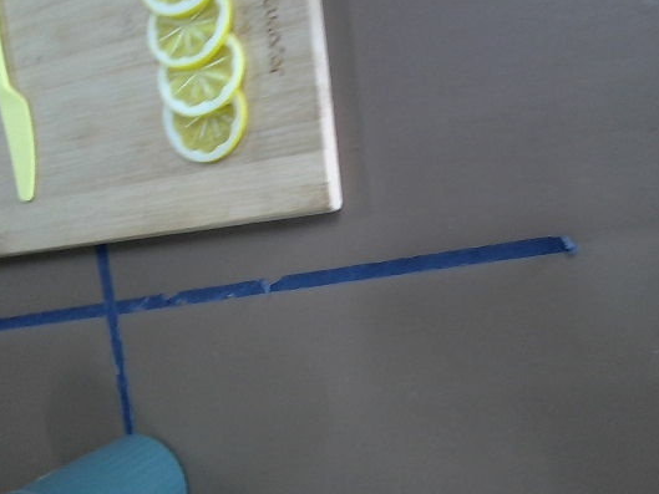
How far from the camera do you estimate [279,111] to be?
1.147 feet

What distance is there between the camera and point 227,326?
39.1 centimetres

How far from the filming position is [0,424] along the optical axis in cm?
46.8

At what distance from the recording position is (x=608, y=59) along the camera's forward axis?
30.2cm

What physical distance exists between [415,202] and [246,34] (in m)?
0.146

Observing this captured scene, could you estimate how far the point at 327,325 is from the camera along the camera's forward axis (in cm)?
36.7

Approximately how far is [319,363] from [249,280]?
7.2 centimetres

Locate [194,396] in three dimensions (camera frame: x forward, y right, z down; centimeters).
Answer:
(40.4, -9.3, 10.4)

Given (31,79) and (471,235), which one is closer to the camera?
(471,235)

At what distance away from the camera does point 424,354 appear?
0.347 metres

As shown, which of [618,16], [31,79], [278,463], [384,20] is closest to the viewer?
[618,16]

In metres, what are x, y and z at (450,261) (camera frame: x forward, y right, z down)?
(0.338, 0.071, 0.009)

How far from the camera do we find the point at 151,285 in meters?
0.410

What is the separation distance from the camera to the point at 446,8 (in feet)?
1.079

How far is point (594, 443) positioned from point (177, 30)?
1.147 feet

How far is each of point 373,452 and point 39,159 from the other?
1.007 feet

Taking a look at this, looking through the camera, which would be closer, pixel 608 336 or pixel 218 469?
pixel 608 336

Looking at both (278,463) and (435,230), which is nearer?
(435,230)

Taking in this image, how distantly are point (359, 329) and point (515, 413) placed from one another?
0.104 metres

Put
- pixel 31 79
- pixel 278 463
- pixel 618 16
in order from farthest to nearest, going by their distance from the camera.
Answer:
1. pixel 31 79
2. pixel 278 463
3. pixel 618 16

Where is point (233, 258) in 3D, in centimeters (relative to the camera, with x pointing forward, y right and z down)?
(38.6, -6.4, 0.7)

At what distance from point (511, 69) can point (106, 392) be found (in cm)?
35.4

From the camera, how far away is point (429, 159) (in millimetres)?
338
